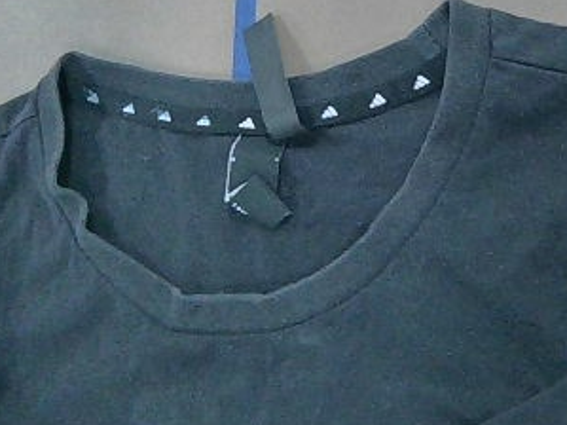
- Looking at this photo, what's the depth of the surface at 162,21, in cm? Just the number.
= 39.4
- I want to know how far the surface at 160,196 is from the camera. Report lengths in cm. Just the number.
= 38.3
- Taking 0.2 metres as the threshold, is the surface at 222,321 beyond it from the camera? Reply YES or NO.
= YES.
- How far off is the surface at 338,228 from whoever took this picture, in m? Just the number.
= 0.345
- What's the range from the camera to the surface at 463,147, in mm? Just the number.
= 320
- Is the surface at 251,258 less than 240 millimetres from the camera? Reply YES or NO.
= NO.
